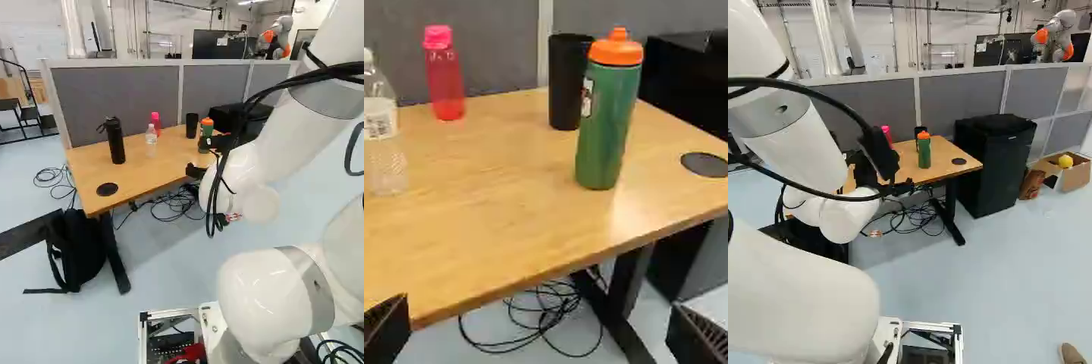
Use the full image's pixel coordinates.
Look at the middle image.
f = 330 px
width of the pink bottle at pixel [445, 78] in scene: 6.7 cm
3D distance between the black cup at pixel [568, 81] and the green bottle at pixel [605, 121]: 22.0 cm
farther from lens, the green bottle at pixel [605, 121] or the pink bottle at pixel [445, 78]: The pink bottle
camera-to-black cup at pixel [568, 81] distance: 63.4 cm
